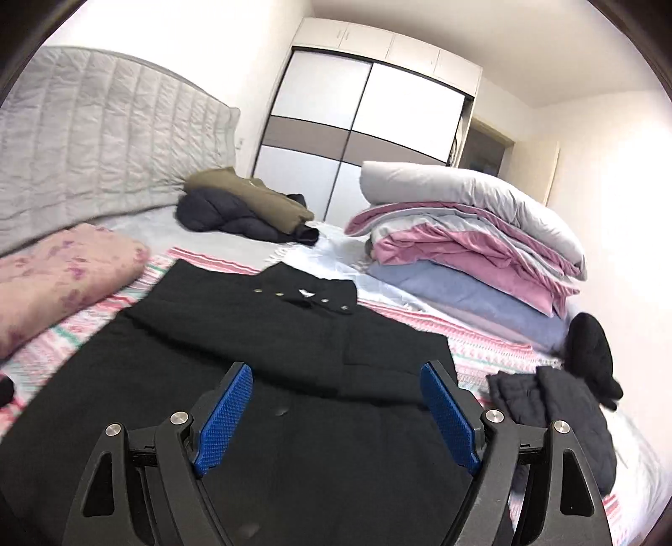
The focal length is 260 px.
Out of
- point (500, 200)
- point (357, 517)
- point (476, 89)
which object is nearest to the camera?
point (357, 517)

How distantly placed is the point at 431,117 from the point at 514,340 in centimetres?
195.5

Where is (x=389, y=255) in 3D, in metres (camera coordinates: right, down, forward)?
(0.158, -0.118, 0.781)

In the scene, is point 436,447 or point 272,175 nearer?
point 436,447

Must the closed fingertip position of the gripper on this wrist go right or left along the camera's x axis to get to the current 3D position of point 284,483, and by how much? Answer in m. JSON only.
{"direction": "left", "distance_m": 0.053}

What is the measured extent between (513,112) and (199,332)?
123.22 inches

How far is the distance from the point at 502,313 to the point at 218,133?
1.658 m

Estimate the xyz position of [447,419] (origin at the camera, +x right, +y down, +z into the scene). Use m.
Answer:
(0.040, 0.046, 0.082)

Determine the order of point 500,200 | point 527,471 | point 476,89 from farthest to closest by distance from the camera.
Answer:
point 476,89 → point 500,200 → point 527,471

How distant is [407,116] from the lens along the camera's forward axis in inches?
69.70

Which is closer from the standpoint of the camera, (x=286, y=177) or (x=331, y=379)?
(x=331, y=379)

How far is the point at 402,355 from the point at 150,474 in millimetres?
422

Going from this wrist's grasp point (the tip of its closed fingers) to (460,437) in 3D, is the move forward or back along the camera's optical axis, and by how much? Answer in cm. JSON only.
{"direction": "back", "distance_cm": 5.9}

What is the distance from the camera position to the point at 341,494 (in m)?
0.212

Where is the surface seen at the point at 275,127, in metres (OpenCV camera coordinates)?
(-0.543, -1.451, 1.904)

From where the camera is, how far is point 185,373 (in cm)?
27.6

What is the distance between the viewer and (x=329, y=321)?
0.488 metres

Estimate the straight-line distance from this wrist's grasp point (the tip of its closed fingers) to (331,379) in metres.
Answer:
0.231

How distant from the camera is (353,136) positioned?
1898 mm

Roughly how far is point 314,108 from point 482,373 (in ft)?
7.373

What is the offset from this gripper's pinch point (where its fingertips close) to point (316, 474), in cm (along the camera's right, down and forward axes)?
(-2.4, 15.4, 9.7)

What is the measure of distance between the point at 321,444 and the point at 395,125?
227.1 centimetres

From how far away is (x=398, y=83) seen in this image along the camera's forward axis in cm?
164.5

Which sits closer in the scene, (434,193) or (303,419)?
(303,419)

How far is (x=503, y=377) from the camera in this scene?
434 millimetres

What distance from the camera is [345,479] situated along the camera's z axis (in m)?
0.232

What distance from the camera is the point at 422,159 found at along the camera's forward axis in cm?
191.5
